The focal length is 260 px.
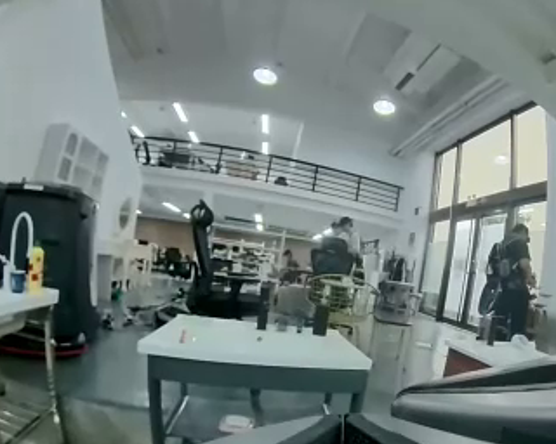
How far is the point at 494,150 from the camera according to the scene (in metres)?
4.321

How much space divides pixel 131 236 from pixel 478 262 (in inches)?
260.48

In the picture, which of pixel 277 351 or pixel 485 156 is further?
pixel 485 156

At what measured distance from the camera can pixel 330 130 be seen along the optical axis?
7.315 m

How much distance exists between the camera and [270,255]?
6.848 metres

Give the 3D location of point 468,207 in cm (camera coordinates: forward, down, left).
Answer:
(471.3, -49.9, -394.1)

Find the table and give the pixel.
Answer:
(254, 347)

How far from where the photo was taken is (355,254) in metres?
2.886

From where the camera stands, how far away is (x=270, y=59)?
6113 mm

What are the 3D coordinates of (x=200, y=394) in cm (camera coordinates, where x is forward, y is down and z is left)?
(102.0, 74.3, 38.2)

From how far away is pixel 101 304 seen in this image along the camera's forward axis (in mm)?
2908

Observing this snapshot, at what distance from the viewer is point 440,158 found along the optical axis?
6.261 m

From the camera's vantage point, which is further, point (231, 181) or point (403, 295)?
point (231, 181)

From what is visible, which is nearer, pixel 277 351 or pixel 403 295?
pixel 277 351

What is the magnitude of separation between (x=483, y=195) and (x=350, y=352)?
5.352m

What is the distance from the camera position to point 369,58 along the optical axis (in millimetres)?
5339

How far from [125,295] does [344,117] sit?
6.311m

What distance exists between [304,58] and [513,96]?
436.7cm
